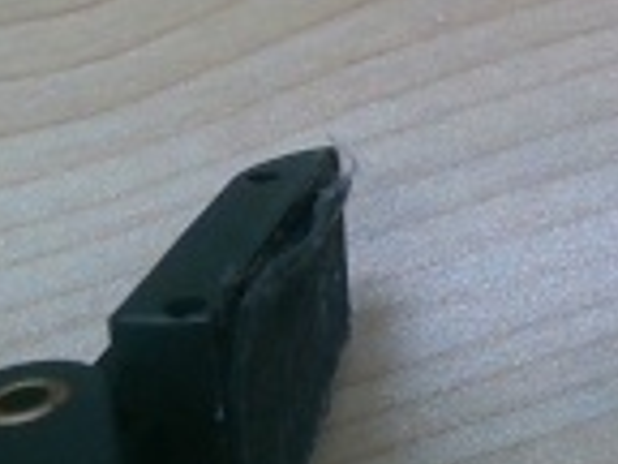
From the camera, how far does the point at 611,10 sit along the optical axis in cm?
12.4

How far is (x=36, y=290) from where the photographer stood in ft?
0.401

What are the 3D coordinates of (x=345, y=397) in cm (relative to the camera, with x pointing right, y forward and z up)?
(0.5, 10.8, -1.9)

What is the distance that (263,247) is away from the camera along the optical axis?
0.079 m

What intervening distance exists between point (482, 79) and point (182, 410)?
69 millimetres

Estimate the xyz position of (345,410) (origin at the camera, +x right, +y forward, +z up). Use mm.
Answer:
(5, 108, -20)

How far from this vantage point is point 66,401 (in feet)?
0.231

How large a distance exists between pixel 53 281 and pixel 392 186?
4.2 cm

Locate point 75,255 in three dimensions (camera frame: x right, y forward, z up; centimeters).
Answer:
(-2.7, 12.3, -0.3)

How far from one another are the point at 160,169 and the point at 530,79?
49 millimetres

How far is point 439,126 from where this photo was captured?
0.397 ft

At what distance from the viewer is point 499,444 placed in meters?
0.102

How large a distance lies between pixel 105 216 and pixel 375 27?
4.3 centimetres

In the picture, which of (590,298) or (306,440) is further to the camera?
(590,298)

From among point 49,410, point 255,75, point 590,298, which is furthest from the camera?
point 255,75

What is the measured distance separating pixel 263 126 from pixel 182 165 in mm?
11

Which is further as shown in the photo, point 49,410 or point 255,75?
point 255,75

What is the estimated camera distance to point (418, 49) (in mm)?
127

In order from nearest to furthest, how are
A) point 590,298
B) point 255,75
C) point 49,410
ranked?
point 49,410
point 590,298
point 255,75

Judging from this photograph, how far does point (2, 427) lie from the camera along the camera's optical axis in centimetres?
6.9

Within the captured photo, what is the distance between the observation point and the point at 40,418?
0.226 feet
